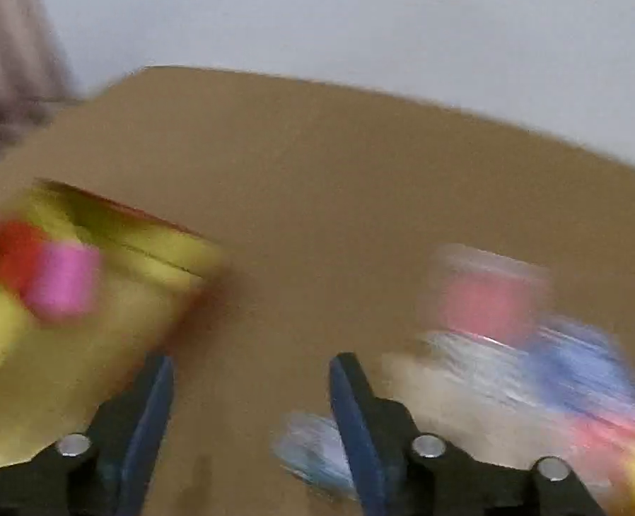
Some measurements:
> Compute the depth difference, the point at column 296, row 512 minus the point at column 525, row 485. Use inches.
It's 3.4 inches farther away.
> Compute the depth difference, the point at column 119, row 116 minus the point at column 564, row 63. Use inches.
It's 5.6 inches farther away.
> Compute the depth difference, the point at column 148, row 8 minus the point at column 568, row 101. Use inches.
It's 7.1 inches farther away.
> depth from camera for the point at column 82, row 3
Use inches.
Looks like 22.6 inches.
> How distant is the point at column 119, row 116 from the point at column 568, row 101 in inches?
It comes to 19.4 inches.
